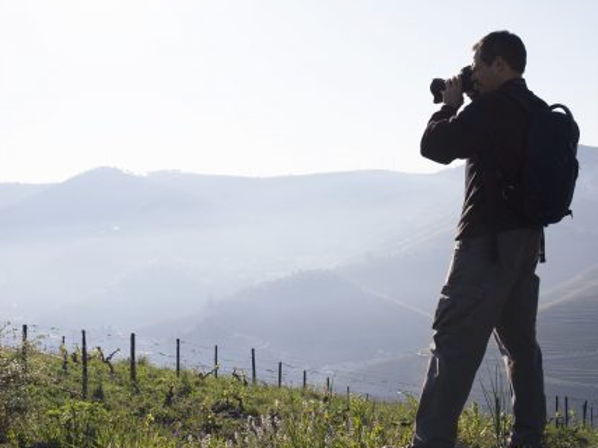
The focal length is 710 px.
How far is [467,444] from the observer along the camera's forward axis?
4534mm

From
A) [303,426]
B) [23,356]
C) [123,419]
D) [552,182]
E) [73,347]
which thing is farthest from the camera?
[73,347]

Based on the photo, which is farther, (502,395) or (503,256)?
(502,395)

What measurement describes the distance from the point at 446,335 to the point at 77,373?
8582 millimetres

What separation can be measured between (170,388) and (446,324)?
673 centimetres

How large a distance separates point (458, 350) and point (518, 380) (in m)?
0.75

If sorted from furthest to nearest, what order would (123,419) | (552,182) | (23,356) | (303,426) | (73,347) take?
(73,347) > (23,356) > (123,419) > (303,426) > (552,182)

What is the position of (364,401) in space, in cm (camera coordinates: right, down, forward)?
(60, 161, 638)

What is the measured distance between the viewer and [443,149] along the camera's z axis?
406 cm

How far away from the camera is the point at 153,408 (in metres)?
9.11

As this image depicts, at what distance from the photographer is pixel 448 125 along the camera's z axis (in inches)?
161

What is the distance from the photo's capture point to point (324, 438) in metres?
4.45

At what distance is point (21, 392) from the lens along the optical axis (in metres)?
7.77

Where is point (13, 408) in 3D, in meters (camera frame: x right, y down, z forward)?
(-2.72, 1.77, 6.95)

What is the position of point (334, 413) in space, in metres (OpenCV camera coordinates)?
(0.28, 1.52, 5.63)

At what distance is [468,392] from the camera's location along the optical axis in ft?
13.3

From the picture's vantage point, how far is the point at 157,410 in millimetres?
8890

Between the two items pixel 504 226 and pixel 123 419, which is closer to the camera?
pixel 504 226

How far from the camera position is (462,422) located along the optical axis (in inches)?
201

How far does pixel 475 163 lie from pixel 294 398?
7563 mm

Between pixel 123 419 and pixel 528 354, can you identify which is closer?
pixel 528 354

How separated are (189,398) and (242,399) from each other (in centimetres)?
84

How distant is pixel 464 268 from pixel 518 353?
78cm
